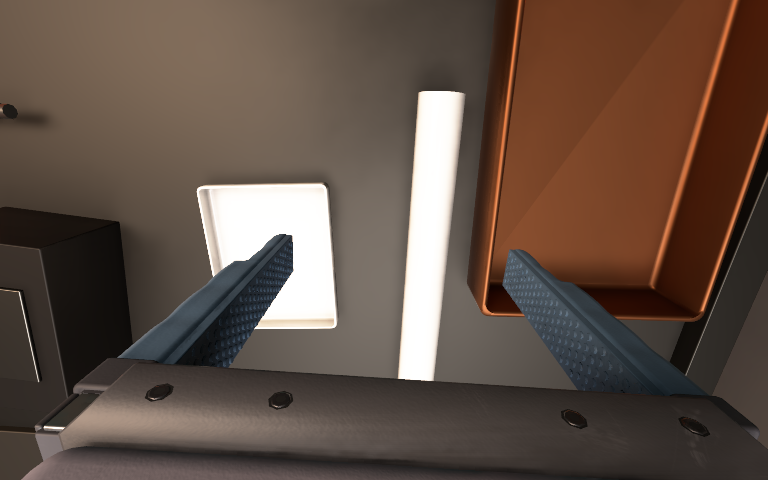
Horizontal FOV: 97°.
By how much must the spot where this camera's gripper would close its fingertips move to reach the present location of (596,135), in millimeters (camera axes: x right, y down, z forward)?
(242, -136, 196)

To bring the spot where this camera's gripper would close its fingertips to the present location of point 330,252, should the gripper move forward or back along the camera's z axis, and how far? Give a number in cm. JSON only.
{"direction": "forward", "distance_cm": 23.0}

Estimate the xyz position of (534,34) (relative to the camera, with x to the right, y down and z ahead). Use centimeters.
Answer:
(16.4, -22.4, 37.3)

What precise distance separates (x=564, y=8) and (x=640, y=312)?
1.156 feet

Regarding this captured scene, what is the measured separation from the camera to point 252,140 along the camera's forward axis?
0.42 metres

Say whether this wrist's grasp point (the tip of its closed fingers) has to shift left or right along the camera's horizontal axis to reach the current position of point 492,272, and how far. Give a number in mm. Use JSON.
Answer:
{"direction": "right", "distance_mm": 137}

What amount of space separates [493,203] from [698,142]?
0.27 metres

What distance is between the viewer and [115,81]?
0.40 meters

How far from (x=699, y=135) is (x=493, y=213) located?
0.890ft

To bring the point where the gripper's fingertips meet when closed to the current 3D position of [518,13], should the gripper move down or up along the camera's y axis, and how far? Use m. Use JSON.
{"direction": "up", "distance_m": 0.215}

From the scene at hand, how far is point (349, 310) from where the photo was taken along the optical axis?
491 millimetres

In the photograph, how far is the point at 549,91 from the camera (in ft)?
1.28

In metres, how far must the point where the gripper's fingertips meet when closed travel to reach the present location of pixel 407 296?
0.24

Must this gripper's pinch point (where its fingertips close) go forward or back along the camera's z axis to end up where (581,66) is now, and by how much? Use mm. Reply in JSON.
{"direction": "forward", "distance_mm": 174}

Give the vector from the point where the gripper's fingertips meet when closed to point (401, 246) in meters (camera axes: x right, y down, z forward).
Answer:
(0.014, -0.004, 0.252)

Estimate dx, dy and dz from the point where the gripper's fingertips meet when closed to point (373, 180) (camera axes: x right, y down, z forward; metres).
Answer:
(-0.023, -0.088, 0.225)

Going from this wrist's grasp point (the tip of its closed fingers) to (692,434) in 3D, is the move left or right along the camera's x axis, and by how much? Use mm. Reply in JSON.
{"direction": "right", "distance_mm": 50}

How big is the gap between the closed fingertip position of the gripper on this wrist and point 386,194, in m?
0.24

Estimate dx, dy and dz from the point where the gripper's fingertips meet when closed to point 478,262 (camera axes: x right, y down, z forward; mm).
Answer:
(104, 15, 202)

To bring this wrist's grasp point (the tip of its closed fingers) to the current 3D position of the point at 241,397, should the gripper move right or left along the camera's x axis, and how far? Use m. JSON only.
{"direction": "left", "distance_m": 0.038}
